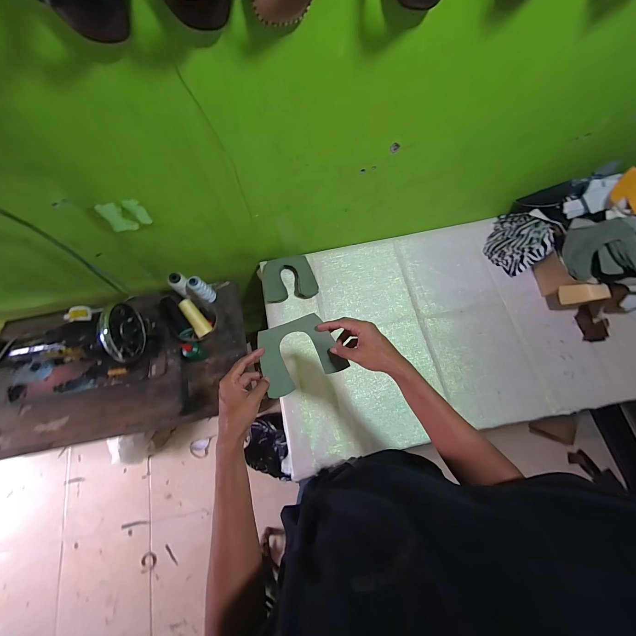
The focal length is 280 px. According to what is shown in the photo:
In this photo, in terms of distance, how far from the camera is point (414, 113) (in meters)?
0.513

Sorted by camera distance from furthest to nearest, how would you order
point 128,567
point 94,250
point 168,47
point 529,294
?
point 128,567 > point 529,294 > point 94,250 > point 168,47

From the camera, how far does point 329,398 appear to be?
75.9cm

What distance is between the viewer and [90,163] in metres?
0.482

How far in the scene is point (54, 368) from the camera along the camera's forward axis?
30.54 inches

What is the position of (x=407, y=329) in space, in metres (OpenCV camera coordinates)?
(0.262, 0.035, 0.817)

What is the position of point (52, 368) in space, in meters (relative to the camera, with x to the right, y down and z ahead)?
(-0.728, 0.139, 0.774)

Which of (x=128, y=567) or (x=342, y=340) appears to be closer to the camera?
(x=342, y=340)

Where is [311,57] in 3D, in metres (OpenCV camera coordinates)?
(-0.008, -0.369, 0.399)

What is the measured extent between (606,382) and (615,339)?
124 mm

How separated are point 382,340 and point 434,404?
12.7cm

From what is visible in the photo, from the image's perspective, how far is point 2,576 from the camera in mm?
1248

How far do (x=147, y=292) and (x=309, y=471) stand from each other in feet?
2.377

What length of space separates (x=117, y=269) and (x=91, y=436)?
0.448m

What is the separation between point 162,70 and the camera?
38.2 cm

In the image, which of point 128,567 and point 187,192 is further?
point 128,567

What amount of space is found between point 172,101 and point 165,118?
0.032 meters

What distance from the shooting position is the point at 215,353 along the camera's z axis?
0.803 metres

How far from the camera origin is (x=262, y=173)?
576mm

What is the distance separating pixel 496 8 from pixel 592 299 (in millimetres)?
690

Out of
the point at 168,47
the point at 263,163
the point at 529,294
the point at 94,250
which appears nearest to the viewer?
the point at 168,47

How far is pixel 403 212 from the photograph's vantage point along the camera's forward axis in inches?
32.08

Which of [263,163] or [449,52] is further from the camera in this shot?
[263,163]
